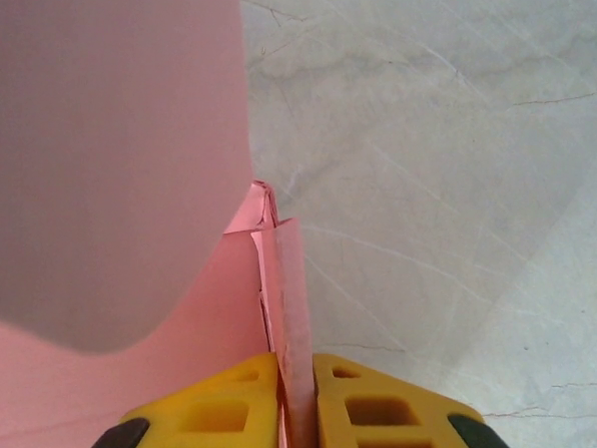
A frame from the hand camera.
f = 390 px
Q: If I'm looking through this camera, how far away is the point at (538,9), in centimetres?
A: The camera is 12.3 centimetres from the point at (538,9).
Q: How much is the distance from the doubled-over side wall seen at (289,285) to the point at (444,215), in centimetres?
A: Estimated: 6.7 centimetres.
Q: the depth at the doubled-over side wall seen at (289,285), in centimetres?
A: The doubled-over side wall seen at (289,285) sits about 7.1 centimetres away.
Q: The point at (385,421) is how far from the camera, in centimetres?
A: Somewhere near 7.2 centimetres.
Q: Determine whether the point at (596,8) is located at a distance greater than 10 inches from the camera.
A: No.
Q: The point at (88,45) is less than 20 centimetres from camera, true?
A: Yes.
